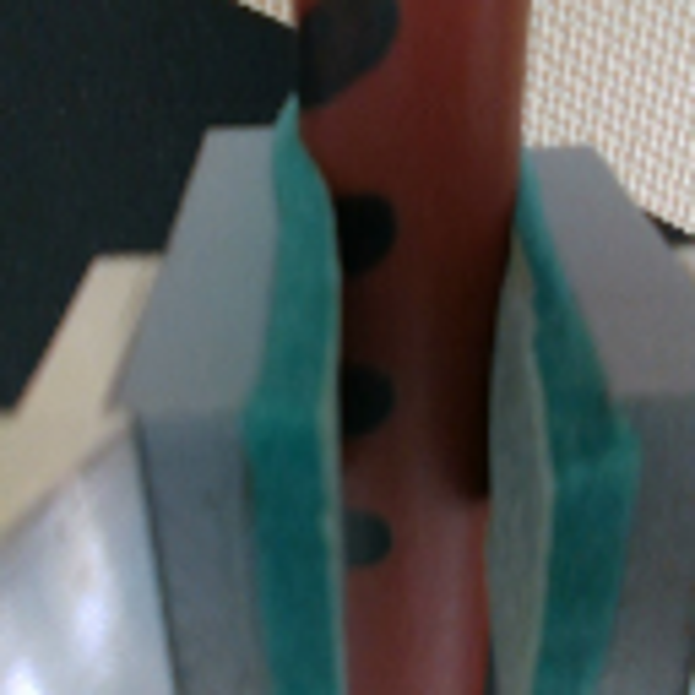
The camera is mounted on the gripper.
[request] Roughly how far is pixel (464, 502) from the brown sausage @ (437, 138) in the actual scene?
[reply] 36 millimeters
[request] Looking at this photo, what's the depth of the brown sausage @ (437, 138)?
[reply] 71 millimeters
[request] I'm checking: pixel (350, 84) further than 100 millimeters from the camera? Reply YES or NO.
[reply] NO
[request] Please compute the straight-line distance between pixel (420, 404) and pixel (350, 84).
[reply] 29 millimeters
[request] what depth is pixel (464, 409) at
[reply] 83 millimeters
